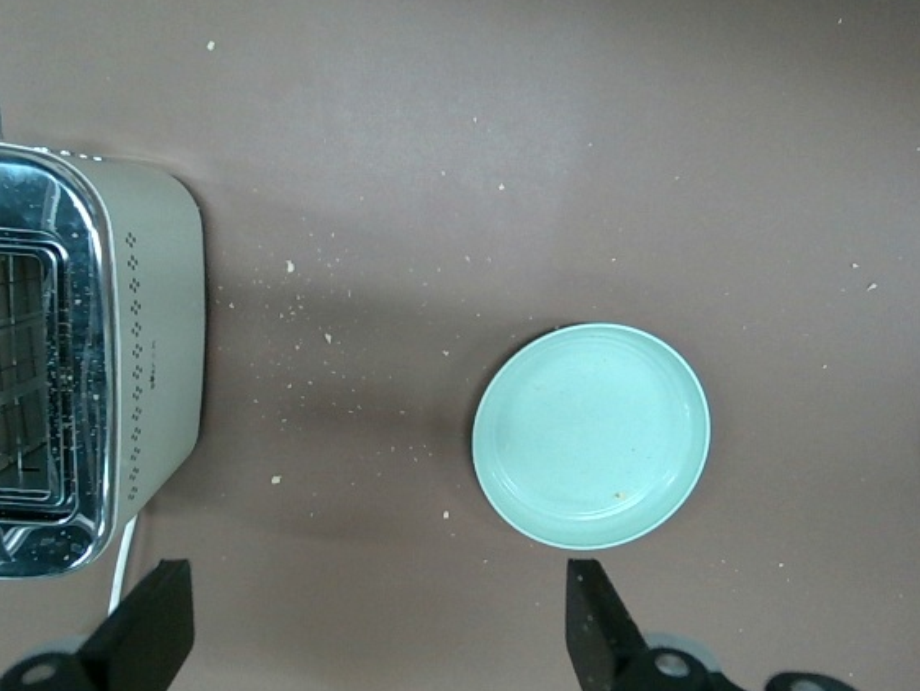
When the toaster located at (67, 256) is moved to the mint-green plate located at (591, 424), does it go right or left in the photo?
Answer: Right
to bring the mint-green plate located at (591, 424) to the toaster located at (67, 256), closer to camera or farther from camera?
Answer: Closer
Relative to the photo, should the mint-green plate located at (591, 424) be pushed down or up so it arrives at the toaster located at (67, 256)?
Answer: Up
